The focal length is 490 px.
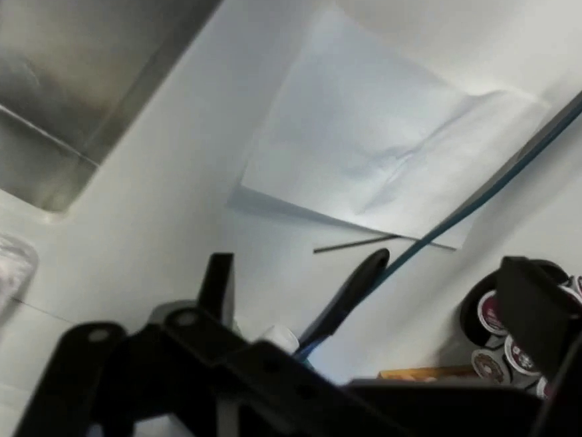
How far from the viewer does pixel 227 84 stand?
1.380 feet

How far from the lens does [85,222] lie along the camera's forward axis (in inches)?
18.33

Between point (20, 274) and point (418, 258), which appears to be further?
point (418, 258)

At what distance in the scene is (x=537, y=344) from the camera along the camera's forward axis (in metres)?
0.139

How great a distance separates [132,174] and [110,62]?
177mm

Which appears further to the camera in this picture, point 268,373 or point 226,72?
point 226,72

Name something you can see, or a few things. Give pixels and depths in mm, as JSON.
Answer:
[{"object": "counter", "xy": [157, 206], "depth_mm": 472}]

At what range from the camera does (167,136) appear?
1.431ft

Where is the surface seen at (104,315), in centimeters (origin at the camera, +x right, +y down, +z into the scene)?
(-20.5, 10.6, 52.8)

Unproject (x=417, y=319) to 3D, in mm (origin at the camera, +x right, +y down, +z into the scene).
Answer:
(163, 130, 637)

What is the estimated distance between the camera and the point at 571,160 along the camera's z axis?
535 millimetres

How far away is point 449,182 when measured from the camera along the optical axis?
0.516 metres

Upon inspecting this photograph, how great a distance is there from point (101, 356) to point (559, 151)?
1.784 ft

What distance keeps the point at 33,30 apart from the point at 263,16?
28.3 centimetres

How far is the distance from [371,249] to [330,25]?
0.815 ft

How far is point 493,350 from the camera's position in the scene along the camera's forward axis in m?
0.573

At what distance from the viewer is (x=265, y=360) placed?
9.2cm

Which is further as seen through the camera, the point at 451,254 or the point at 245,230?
the point at 451,254
